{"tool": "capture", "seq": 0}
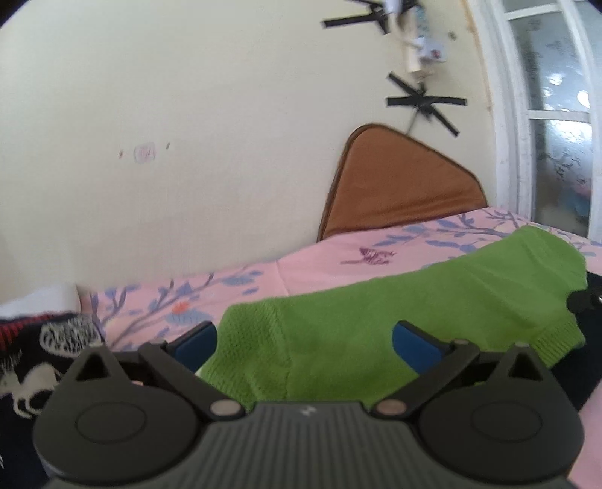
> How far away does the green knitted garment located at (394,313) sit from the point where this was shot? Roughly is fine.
197 mm.
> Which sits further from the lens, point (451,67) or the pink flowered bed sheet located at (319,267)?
Point (451,67).
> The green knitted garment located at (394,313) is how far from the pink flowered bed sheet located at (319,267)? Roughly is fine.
194 mm.
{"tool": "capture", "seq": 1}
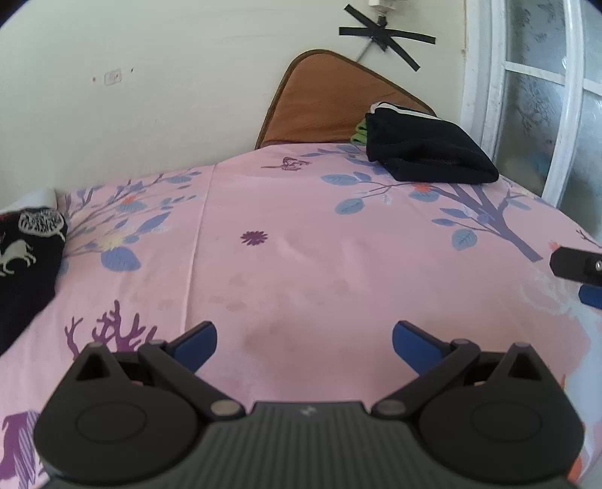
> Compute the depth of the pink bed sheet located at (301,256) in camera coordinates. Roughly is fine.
240 mm.
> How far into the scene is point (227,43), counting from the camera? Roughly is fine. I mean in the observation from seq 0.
330 mm.
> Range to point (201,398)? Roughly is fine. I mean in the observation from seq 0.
63 mm.
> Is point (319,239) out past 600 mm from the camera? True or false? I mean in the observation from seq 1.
False.
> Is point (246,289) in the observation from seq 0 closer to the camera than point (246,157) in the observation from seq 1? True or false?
True.
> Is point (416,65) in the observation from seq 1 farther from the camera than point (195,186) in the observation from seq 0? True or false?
True.
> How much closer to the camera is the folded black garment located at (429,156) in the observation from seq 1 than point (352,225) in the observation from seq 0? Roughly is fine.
122 mm.
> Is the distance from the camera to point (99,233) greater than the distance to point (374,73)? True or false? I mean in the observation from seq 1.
False.
